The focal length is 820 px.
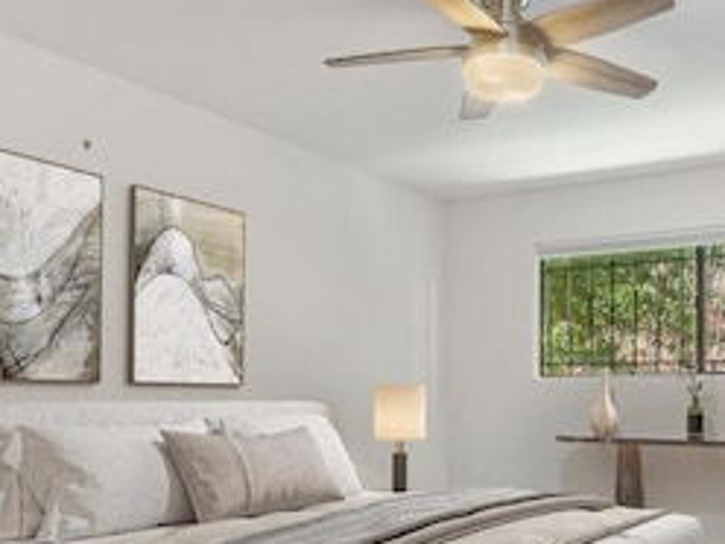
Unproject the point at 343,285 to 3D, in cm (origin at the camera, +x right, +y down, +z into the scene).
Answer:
(-9, 11, 523)

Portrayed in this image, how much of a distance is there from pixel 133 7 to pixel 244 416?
1861 mm

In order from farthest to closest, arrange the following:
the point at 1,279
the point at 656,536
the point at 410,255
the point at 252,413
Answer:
the point at 410,255 > the point at 252,413 > the point at 1,279 > the point at 656,536

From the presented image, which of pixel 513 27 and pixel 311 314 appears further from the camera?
pixel 311 314

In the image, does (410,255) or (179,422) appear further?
(410,255)

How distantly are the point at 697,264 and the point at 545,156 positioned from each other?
1227 millimetres

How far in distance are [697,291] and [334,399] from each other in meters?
2.41

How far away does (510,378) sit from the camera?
5.75 metres

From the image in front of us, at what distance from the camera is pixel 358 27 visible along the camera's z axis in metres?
3.40

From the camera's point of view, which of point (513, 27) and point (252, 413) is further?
point (252, 413)

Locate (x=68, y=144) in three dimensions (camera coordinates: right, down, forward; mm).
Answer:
(-1241, -516, 3861)

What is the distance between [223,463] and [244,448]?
155 millimetres

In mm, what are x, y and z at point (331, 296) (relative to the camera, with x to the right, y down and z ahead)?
(-163, 178, 5130)

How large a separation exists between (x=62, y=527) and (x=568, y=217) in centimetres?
391

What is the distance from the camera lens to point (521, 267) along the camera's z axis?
5.85 m

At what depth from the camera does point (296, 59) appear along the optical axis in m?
3.77

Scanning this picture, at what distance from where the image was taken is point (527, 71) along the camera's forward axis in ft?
9.04

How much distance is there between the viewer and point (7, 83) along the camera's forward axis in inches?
145

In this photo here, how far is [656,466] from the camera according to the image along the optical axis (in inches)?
197

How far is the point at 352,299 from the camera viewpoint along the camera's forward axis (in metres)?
5.29

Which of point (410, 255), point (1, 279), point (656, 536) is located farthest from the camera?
point (410, 255)

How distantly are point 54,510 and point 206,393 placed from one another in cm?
139

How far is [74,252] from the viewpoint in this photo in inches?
149
